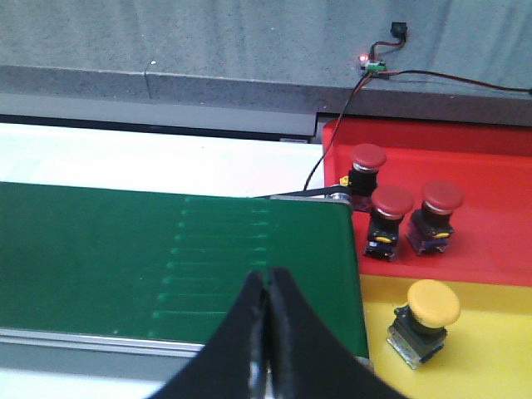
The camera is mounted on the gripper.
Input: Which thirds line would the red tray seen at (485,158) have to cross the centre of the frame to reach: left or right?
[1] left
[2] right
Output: 1
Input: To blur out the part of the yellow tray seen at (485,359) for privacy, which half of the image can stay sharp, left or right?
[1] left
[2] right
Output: 1
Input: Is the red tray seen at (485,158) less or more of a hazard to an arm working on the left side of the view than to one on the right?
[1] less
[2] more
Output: 1
